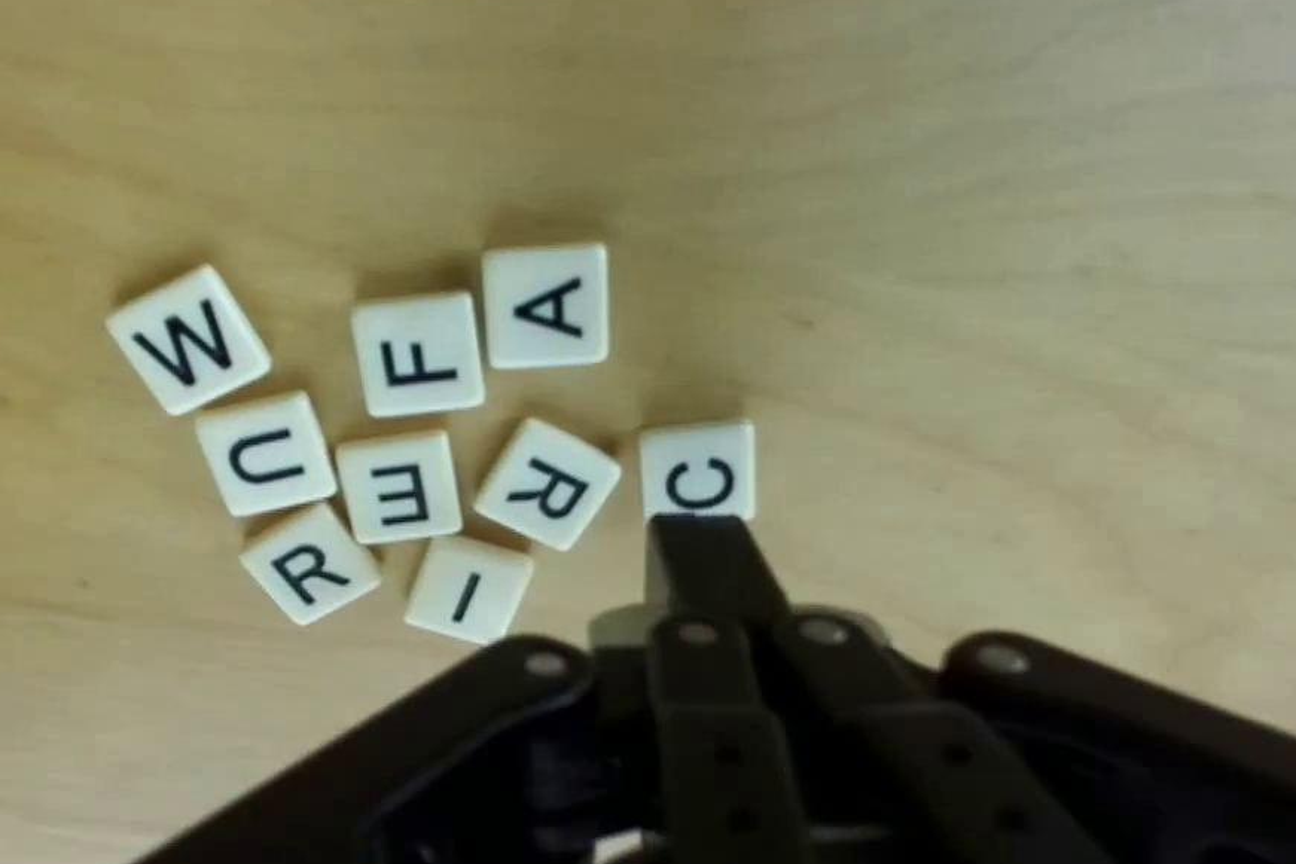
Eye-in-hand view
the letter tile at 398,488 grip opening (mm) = 19
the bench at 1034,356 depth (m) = 0.177
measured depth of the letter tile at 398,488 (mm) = 179
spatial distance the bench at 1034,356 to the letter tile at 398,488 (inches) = 4.2
